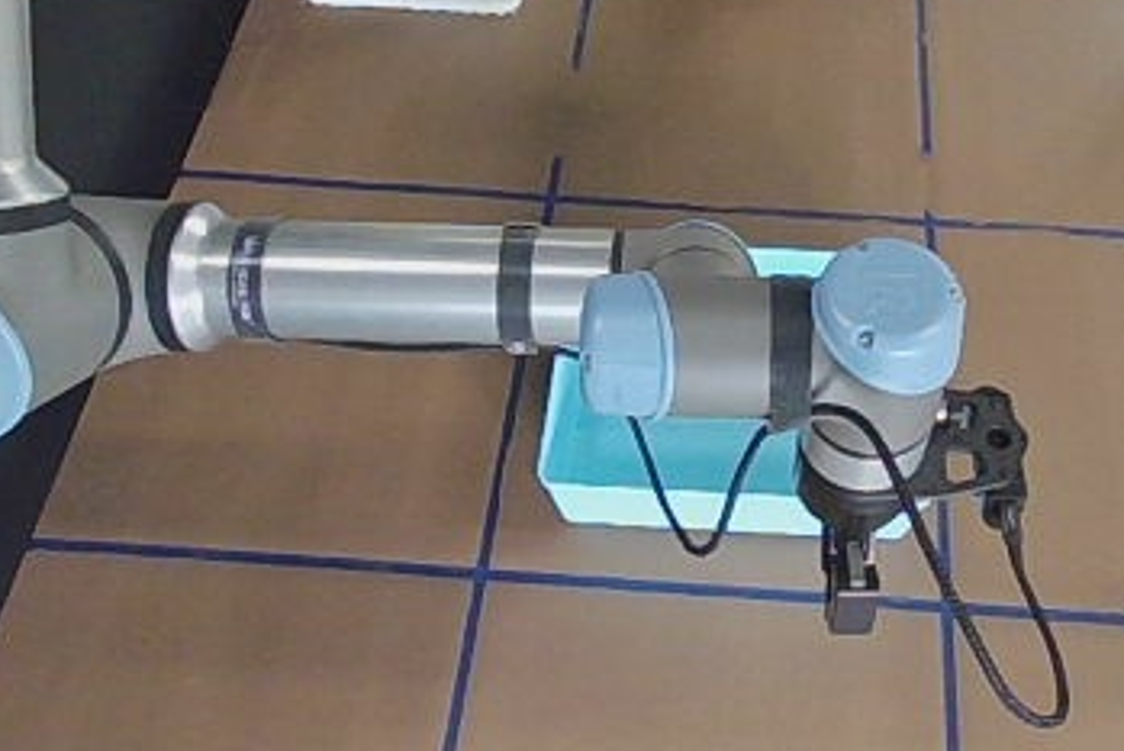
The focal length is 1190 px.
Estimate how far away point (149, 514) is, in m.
1.057
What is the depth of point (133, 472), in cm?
107.8
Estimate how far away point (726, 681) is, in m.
0.976
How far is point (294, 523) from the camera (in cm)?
105.1
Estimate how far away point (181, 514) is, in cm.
105.7
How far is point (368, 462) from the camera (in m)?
1.084
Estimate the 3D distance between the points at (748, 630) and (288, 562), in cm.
40.2
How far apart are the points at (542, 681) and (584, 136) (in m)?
0.578
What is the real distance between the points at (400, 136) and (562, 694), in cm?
62.8
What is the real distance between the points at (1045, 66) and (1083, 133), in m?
0.105
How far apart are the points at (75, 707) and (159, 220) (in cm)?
48.9
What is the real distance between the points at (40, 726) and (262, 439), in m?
0.280
